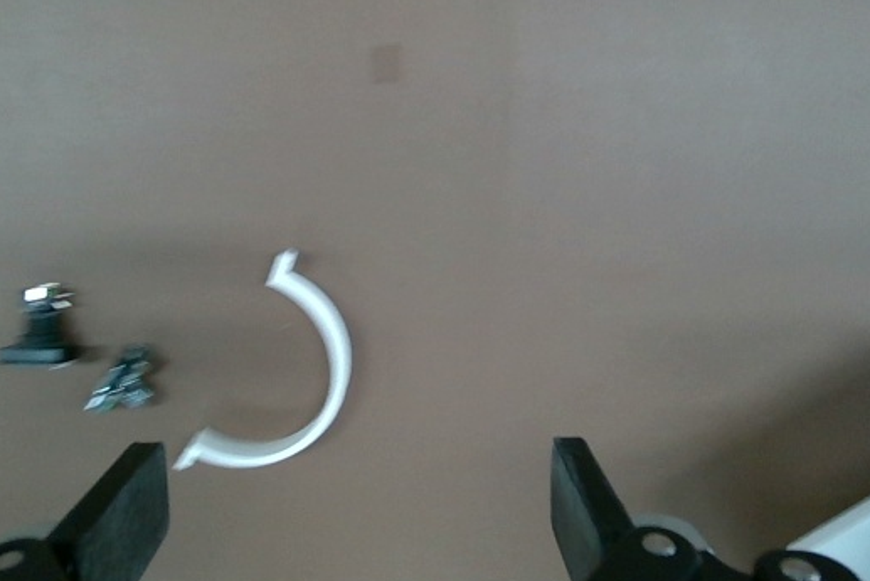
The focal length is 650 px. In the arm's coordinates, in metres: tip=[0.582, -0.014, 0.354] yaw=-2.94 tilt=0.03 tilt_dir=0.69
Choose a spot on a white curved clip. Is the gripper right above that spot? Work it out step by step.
White curved clip: pixel (224, 452)
Spot straight below the gripper: (401, 240)
Error right in the picture ≈ -0.146 m
Error up in the picture ≈ -0.168 m
Picture right, in the arm's axes = (cos(yaw), sin(yaw)) = (cos(-2.94), sin(-2.94)) = (-0.980, -0.200)
Picture up, in the arm's axes = (-sin(yaw), cos(yaw)) = (0.200, -0.980)
Move = error right · picture right + error up · picture up = -0.146 · (-0.980, -0.200) + (-0.168) · (0.200, -0.980) = (0.109, 0.194) m
New position = tip + move = (0.582, -0.014) + (0.109, 0.194) = (0.691, 0.180) m
Length of the move = √(0.109² + 0.194²) = 0.223 m
Lined up (within 0.02 m)? 0.223 ≥ 0.02, so no
